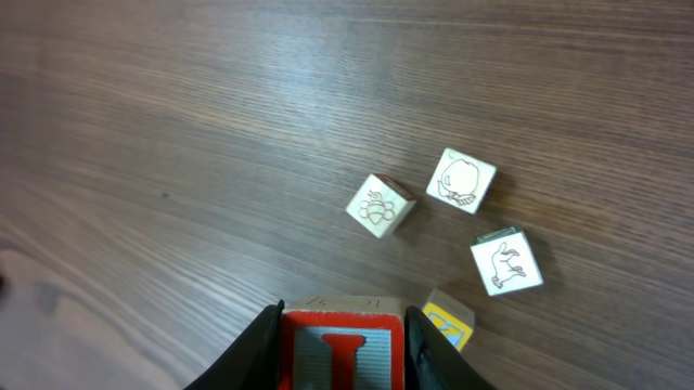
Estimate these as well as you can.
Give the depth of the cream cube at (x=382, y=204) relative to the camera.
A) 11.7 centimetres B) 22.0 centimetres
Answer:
B) 22.0 centimetres
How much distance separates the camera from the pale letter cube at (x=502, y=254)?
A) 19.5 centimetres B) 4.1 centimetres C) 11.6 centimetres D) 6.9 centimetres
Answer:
A) 19.5 centimetres
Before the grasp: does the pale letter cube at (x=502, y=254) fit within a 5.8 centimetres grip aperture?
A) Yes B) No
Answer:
A) Yes
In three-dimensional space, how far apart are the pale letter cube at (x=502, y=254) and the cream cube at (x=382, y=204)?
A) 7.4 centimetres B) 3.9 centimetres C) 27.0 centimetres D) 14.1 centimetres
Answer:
A) 7.4 centimetres
